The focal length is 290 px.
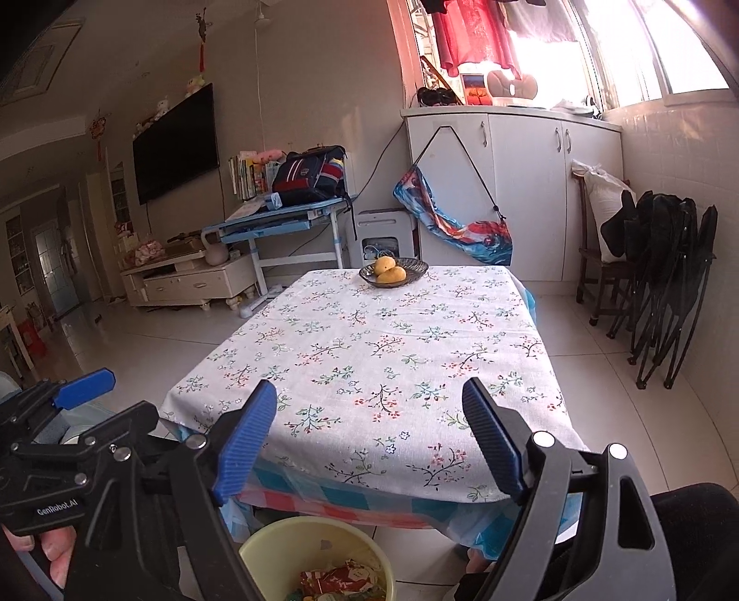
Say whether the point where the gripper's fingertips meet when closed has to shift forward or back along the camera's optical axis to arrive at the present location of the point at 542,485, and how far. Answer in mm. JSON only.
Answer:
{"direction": "back", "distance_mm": 78}

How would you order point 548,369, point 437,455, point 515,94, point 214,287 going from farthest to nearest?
point 214,287 > point 515,94 > point 548,369 > point 437,455

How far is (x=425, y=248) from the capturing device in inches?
55.44

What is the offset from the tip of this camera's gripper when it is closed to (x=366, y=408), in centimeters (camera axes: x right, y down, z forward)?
(-0.4, 6.5, 15.2)

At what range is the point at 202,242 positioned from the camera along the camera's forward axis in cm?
158.3

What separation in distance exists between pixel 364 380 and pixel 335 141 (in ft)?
5.222

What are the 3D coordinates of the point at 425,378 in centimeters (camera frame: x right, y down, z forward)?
(6.3, 7.7, 31.2)

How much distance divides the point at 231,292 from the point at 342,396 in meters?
1.628

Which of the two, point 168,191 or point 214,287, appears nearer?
point 214,287

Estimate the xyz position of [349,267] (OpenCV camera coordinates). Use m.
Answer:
(-0.113, -0.246, 1.621)

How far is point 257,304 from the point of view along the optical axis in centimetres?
170.7

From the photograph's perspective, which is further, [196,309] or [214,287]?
[196,309]

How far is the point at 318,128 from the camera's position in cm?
144.6

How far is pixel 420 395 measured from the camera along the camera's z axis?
0.288 metres

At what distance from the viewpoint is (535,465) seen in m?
0.063

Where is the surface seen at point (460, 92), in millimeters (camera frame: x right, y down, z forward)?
(549, -1317, 1283)

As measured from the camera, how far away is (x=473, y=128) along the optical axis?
107.7cm

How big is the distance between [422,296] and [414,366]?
0.694 ft

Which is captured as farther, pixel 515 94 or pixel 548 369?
pixel 515 94

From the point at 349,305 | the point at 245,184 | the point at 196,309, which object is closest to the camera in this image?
the point at 349,305

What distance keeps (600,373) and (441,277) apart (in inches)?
30.66

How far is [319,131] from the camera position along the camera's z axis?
145.5 cm

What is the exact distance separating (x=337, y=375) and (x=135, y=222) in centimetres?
321.3

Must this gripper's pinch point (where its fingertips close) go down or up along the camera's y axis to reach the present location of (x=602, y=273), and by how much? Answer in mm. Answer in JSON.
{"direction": "up", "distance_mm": 198}

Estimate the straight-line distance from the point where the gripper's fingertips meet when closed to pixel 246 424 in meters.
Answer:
0.062

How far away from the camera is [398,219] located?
4.550 feet

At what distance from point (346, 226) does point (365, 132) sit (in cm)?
58.5
